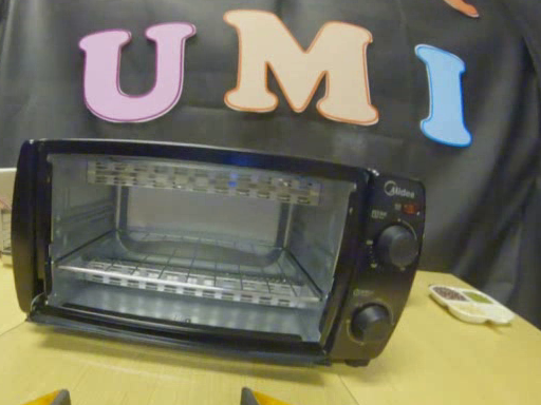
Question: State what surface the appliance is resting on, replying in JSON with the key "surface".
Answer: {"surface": "light wooden table"}

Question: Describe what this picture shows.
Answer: A black Midea toaster oven stands on a light wooden table in front of a dark cloth backdrop with colorful letters, with a white divided tray off to the right.

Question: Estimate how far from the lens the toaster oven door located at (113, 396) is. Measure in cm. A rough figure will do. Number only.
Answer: 20

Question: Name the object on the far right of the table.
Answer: a white divided tray

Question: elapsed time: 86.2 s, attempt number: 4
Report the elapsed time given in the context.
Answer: The elapsed time is 86.2 s.

